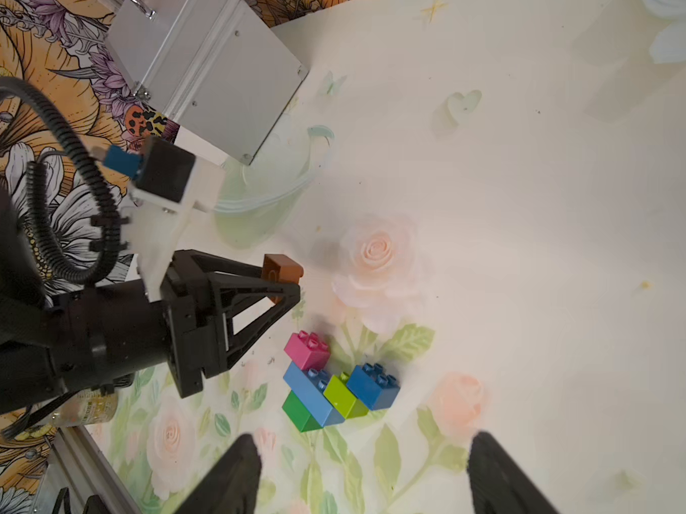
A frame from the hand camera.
Query: Which way is the pink brick from the fingertips, left or right, and how far?
A: left by 5 centimeters B: right by 5 centimeters
Result: A
Query: If I'm looking through this camera, how far away is the pink brick?
A: 33 centimeters B: 17 centimeters
Result: A
